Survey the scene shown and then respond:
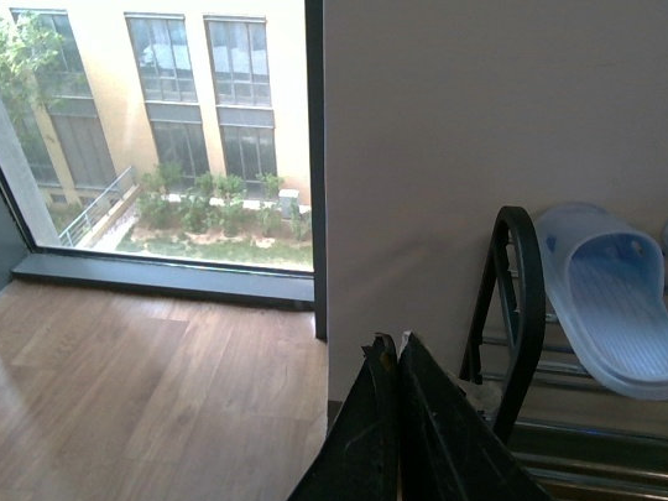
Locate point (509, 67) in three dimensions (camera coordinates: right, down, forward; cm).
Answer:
(15.6, -16.3, 43.2)

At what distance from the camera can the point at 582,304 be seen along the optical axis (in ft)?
1.306

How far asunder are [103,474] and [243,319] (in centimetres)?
38.4

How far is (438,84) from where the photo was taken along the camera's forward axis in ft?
1.481

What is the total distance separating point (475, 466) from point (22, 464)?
0.977 meters

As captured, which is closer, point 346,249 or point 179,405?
point 346,249

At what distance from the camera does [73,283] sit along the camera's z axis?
1.161m

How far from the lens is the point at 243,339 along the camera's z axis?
3.365ft

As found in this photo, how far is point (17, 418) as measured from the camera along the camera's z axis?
0.888 metres

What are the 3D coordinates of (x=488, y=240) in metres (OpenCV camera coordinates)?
(0.170, -0.011, 0.538)

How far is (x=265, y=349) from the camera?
1.008 m

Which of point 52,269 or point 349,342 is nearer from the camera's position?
point 349,342

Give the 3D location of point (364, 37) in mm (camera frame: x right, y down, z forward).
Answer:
(27, -189, 435)

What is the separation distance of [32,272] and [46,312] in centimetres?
13.1

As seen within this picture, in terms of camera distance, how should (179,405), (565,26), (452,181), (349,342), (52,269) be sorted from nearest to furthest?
(565,26), (452,181), (349,342), (179,405), (52,269)

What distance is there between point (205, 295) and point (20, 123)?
0.527 m

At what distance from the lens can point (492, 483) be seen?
62 mm

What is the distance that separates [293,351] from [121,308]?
40.5 centimetres

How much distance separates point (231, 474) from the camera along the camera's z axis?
796mm

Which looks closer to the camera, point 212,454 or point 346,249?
point 346,249

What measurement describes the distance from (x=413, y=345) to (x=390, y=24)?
15.68 inches

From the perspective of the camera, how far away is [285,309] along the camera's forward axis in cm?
109.5

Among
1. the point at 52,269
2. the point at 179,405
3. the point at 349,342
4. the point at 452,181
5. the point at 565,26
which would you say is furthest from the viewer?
the point at 52,269
